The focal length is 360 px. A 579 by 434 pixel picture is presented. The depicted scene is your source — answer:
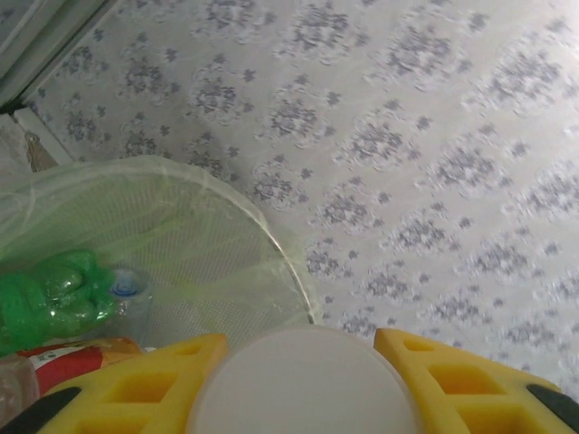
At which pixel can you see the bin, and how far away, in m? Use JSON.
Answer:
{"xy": [271, 242], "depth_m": 0.281}

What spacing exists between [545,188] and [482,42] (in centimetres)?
14.8

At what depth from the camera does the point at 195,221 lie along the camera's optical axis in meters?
0.27

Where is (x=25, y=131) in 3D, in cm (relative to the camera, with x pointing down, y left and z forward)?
(-10.7, 33.5, 43.8)

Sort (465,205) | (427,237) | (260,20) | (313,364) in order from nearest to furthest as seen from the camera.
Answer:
(313,364), (260,20), (465,205), (427,237)

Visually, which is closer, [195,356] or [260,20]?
[195,356]

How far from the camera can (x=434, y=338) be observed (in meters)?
0.46

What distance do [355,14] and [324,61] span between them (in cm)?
4.6

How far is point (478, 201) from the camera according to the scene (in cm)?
35.1

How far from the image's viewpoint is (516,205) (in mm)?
342

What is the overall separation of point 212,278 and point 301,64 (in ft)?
0.69

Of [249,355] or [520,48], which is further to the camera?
[520,48]

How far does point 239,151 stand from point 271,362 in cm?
35.4

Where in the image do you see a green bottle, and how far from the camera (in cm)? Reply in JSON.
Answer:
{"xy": [54, 298], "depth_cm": 23.8}

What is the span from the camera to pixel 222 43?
13.46 inches

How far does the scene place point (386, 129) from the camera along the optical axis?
340 millimetres

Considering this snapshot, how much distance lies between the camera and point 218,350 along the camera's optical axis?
0.08m

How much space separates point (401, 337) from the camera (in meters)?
0.08

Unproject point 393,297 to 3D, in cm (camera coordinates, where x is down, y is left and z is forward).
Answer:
(10.0, -12.6, 44.6)
